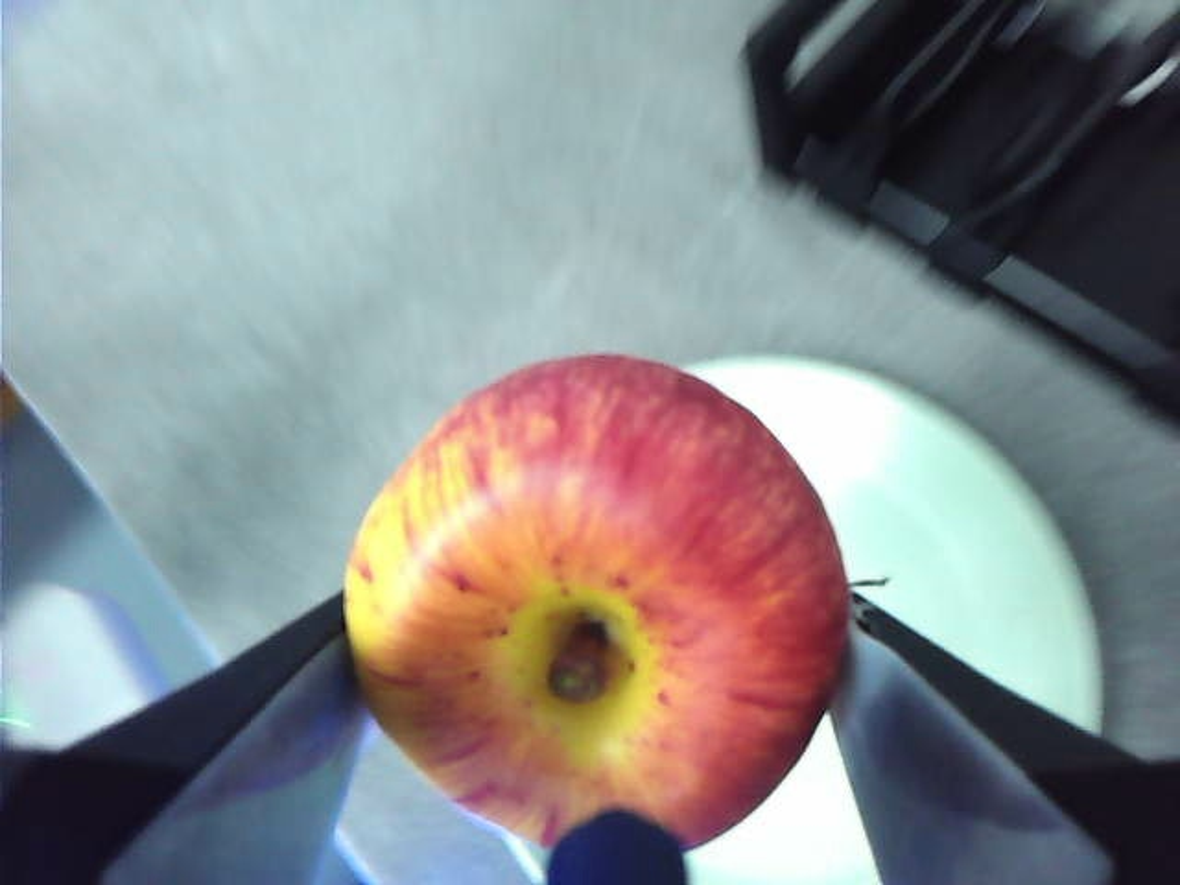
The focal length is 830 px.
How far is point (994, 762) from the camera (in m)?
0.092
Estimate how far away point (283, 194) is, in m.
0.423
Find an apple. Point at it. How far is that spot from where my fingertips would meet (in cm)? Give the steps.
Where the fingertips would meet: at (603, 600), depth ≈ 13.4 cm
Apple: at (596, 589), depth ≈ 10.9 cm
Forward = object depth − fingertip depth = 10.9 − 13.4 = -2.5 cm
Right of the fingertips ≈ -0.1 cm
Down from the fingertips ≈ -0.6 cm
Total distance = √(forward² + right² + down²) = √((-2.5)² + (-0.1)² + (-0.6)²) = 2.6 cm
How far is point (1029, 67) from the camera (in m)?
0.300
